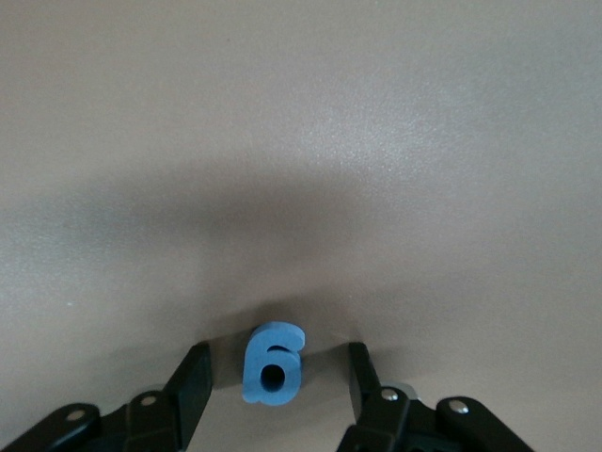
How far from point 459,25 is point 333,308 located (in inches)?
4.65

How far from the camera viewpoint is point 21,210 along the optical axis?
143 mm

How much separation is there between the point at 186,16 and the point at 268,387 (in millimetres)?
146

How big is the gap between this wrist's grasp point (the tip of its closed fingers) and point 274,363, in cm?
2.3

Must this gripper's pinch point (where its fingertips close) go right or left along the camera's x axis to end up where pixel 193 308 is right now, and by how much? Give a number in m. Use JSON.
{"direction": "left", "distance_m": 0.034}

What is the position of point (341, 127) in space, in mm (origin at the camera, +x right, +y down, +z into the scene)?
(15, -38, 139)

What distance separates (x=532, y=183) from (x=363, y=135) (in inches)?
2.73

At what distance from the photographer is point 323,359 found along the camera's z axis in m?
0.151

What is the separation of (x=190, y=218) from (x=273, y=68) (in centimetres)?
6.6

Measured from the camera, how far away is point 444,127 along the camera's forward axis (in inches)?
5.48

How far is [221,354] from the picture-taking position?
0.151 m

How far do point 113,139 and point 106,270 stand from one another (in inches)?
2.05

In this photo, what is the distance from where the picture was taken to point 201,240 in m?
0.144

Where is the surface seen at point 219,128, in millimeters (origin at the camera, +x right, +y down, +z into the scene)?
(-32, -38, 139)

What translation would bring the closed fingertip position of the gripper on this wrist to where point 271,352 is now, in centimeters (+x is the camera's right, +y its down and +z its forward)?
(-0.2, -1.1, -2.2)

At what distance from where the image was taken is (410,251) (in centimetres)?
14.5

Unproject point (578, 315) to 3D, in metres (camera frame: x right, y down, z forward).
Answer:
(0.113, 0.036, 0.148)

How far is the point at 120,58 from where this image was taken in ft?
0.447

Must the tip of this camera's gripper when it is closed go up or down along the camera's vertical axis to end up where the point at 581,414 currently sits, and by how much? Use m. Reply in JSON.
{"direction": "down", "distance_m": 0.019}

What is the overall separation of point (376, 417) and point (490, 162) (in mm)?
102

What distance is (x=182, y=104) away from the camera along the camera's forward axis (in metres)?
0.138

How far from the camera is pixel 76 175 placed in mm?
141
